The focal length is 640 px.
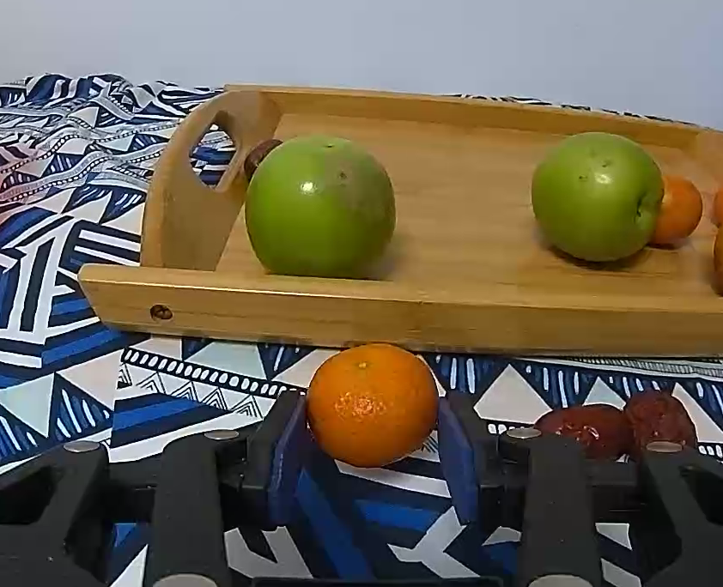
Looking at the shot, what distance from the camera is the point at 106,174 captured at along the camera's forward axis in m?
0.35

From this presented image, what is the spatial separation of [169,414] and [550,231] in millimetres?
171

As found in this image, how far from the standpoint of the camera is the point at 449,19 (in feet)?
1.90

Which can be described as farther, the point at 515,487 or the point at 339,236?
the point at 339,236

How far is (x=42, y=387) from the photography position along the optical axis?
0.681 ft

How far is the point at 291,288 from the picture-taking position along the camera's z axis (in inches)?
8.44

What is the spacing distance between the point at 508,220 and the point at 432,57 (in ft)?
1.16

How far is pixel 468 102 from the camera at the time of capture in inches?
16.66

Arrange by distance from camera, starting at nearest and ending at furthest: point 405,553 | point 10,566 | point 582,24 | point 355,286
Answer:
point 10,566, point 405,553, point 355,286, point 582,24

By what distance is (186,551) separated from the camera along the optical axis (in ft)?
0.23

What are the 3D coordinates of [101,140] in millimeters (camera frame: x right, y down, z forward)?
(-183, -105, 414)

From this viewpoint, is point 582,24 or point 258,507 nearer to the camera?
point 258,507

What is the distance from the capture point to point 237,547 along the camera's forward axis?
16.3 cm

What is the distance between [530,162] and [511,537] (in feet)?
0.85

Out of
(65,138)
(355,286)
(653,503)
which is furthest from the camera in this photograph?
(65,138)

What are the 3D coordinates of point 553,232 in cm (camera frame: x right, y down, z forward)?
(8.2, -2.5, 26.4)

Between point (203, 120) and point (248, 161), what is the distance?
34mm

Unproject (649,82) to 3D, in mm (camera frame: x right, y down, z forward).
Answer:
(315, -227, 624)

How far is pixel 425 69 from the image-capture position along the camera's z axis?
60.4 cm

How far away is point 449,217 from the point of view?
1.001ft

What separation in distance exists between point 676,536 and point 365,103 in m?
0.39

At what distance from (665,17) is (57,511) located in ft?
2.30

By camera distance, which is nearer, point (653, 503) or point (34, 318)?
point (653, 503)
